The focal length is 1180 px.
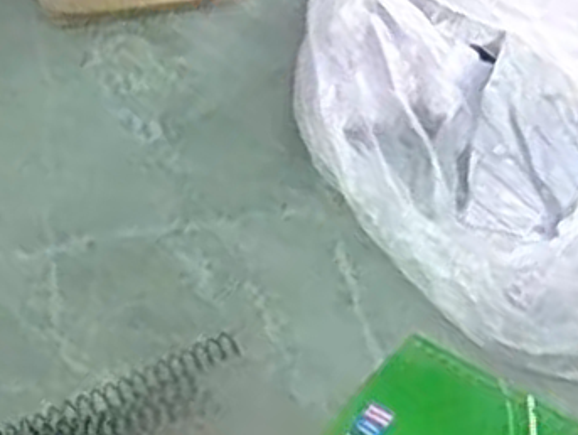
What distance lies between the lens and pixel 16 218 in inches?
24.14

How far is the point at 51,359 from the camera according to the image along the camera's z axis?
533 mm

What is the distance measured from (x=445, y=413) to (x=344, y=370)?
6.6 cm

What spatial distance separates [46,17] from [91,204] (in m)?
0.169

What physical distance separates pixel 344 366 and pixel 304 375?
0.019 metres

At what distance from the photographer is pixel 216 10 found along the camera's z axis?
2.412 ft

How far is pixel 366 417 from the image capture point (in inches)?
18.75

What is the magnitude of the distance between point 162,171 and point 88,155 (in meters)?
0.045

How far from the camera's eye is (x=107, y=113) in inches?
26.30

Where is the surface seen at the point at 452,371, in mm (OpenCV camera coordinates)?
(69, 65, 495)

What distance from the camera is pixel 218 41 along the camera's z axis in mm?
720

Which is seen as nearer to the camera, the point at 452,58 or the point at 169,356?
the point at 169,356

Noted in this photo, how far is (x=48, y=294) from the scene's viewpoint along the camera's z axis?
0.569m

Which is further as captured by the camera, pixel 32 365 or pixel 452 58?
pixel 452 58

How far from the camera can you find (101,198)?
61.9 cm

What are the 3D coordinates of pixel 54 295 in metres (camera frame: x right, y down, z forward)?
(-0.113, 0.038, 0.569)

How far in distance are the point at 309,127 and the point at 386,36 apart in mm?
61

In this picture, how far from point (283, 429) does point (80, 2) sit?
33.6 centimetres

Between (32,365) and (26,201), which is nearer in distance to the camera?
(32,365)

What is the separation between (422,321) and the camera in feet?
1.778

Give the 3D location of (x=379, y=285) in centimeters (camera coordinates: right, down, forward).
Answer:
(4.4, 3.3, 56.6)
